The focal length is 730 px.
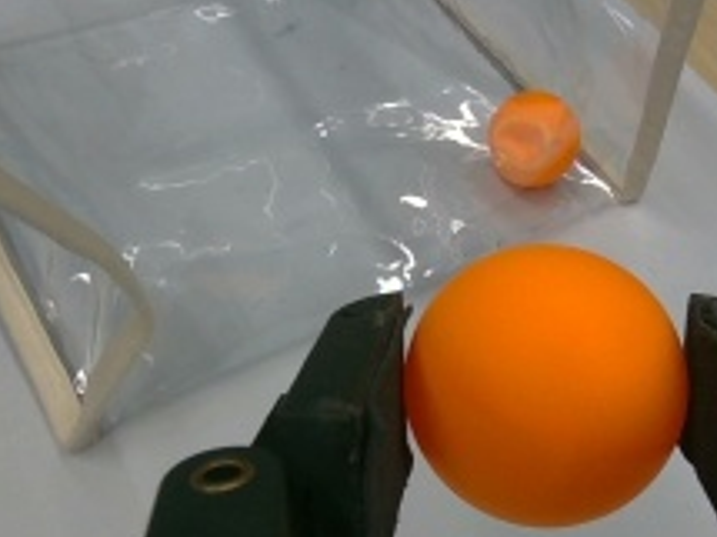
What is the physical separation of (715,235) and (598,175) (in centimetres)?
5.9

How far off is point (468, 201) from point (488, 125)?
0.03m

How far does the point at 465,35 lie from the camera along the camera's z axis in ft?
1.24

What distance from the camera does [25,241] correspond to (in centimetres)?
29.8

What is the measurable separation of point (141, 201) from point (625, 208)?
20.4 centimetres

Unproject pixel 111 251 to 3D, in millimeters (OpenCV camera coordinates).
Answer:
(-58, -4, 187)

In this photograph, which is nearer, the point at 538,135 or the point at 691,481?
the point at 691,481

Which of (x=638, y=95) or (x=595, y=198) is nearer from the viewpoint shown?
(x=638, y=95)

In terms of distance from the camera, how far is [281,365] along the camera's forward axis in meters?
0.27

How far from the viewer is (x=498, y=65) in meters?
0.37

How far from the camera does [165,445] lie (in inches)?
9.90

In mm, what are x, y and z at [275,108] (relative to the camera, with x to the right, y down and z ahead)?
(-36, -72, 344)

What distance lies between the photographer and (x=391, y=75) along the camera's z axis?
0.36m

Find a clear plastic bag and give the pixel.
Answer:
(165, 111)

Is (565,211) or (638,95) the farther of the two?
(565,211)

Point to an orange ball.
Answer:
(545, 381)

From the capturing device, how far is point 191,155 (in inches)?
12.82

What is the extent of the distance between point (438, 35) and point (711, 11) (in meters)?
0.19

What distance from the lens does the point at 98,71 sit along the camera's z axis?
13.95 inches
